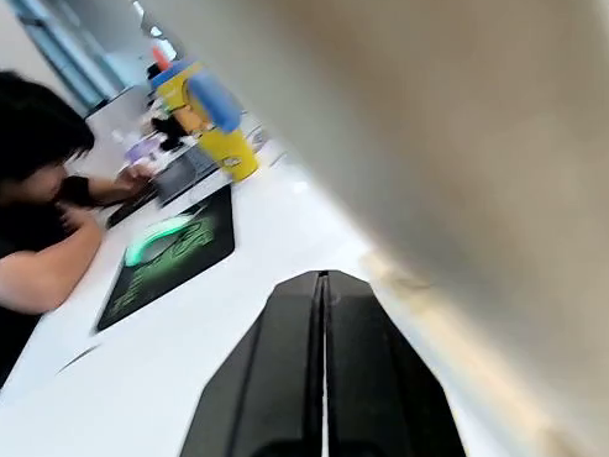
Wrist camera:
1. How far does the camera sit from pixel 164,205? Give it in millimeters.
866 millimeters
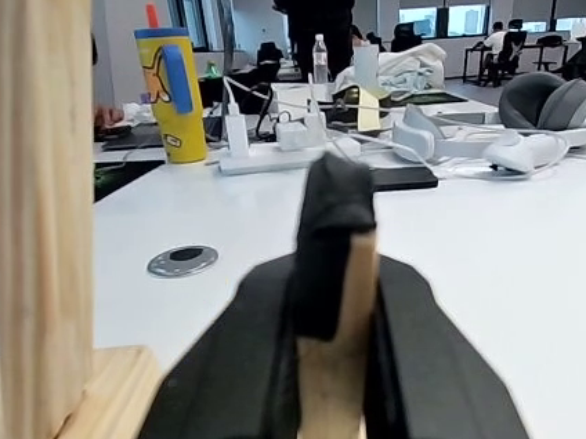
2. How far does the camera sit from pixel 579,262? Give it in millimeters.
265 millimeters
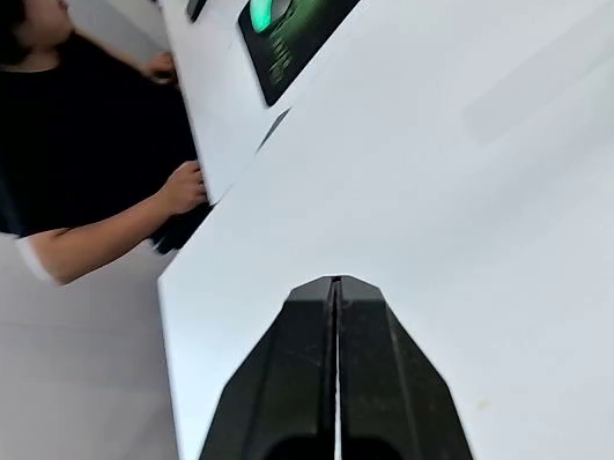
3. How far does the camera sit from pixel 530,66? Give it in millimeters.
247 millimeters
